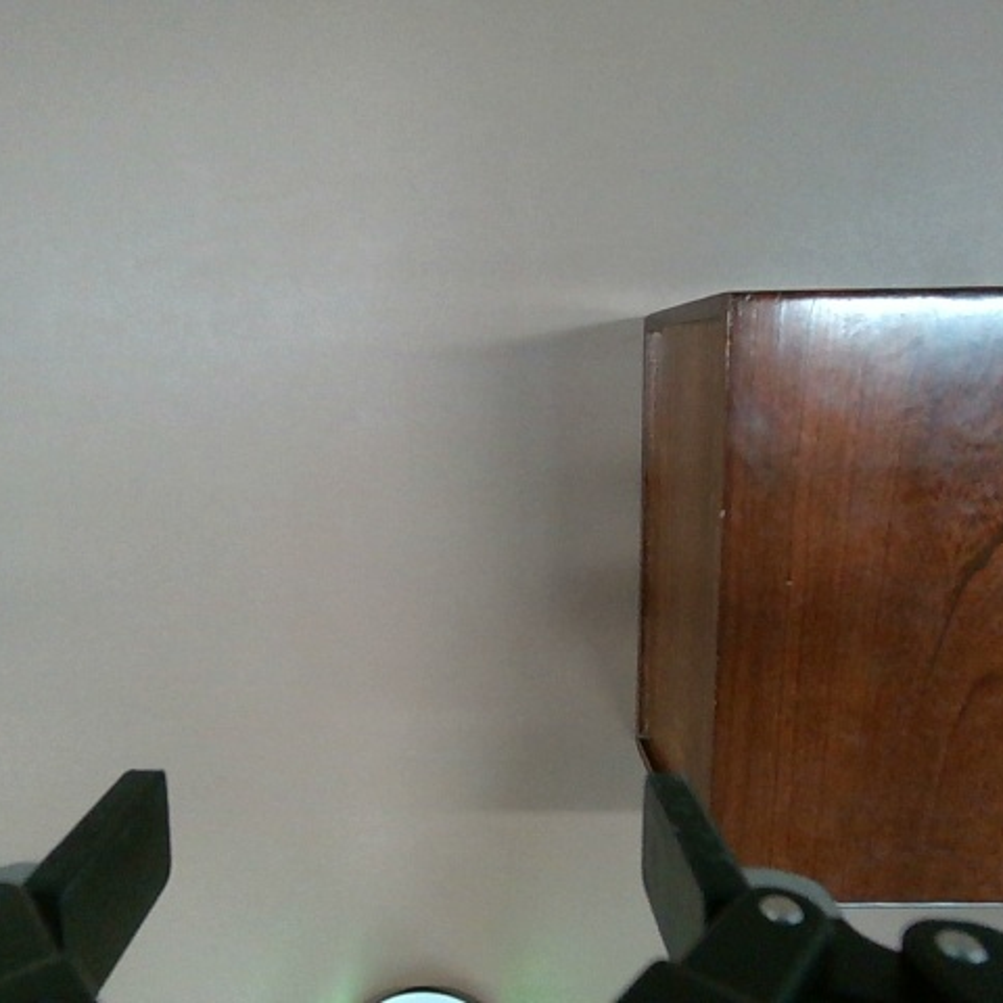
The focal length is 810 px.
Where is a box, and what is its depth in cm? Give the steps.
Location: (912, 588)
Edge pixels: (876, 291), (876, 899)
Size in pixels = 899 − 291 = 608 px
True size ≈ 33.8 cm
Depth = focal length × true size / size in pixels = 810 × 33.8 / 608 = 45.0 cm
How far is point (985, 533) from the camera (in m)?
0.42
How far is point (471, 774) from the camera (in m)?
0.68
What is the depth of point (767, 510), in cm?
42.2
